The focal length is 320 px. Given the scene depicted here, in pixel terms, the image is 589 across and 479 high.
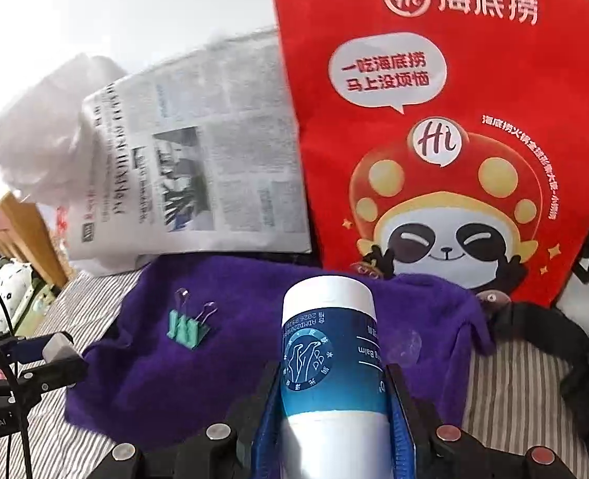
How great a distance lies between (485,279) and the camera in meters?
0.23

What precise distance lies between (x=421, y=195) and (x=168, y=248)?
24.7cm

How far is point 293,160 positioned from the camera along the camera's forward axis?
247 millimetres

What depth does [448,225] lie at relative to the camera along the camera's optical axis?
0.708ft

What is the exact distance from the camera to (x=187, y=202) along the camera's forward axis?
1.001 feet

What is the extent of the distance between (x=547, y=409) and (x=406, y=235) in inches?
7.25

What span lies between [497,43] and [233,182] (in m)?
0.23

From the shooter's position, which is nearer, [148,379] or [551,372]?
[551,372]

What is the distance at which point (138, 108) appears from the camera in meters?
0.28

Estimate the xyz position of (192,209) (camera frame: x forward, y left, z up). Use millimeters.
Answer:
(307, 101, 31)

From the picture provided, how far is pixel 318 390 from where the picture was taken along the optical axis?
0.08 meters

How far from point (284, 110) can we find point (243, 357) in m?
0.20

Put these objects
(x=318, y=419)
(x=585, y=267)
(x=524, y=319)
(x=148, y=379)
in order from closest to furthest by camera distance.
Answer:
(x=318, y=419) → (x=585, y=267) → (x=524, y=319) → (x=148, y=379)

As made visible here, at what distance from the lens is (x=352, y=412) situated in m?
0.08

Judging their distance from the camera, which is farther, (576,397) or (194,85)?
(194,85)

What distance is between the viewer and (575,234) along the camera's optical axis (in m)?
0.17

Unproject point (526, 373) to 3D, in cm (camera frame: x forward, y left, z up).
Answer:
(19.2, -18.8, -10.4)

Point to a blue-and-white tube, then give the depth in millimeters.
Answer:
[330,384], 83 millimeters
